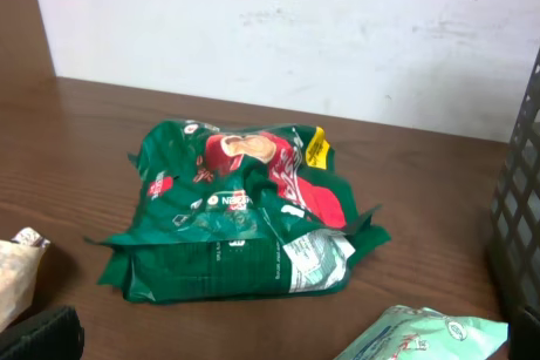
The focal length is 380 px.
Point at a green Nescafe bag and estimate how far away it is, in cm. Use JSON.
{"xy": [251, 229], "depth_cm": 27.5}
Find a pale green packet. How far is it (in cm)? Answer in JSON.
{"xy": [419, 347], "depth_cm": 21.5}
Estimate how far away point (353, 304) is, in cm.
31.2
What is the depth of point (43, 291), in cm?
30.5
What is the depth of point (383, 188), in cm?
45.8
